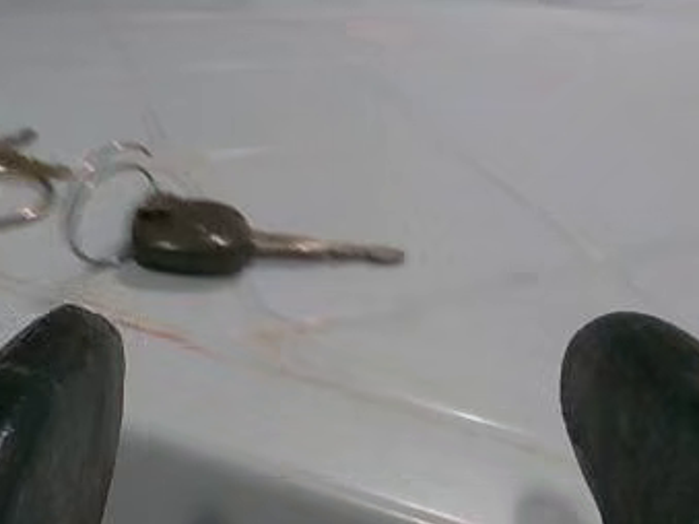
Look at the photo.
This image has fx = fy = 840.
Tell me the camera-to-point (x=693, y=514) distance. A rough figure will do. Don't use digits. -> eight centimetres
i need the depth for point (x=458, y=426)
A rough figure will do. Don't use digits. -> seventeen centimetres
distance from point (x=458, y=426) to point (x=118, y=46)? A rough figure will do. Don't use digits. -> thirty-two centimetres
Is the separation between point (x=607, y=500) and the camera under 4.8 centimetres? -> no
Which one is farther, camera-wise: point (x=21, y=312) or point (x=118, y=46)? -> point (x=118, y=46)
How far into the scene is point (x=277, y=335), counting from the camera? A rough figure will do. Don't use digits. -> nineteen centimetres
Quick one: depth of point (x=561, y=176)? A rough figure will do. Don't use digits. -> thirty-one centimetres
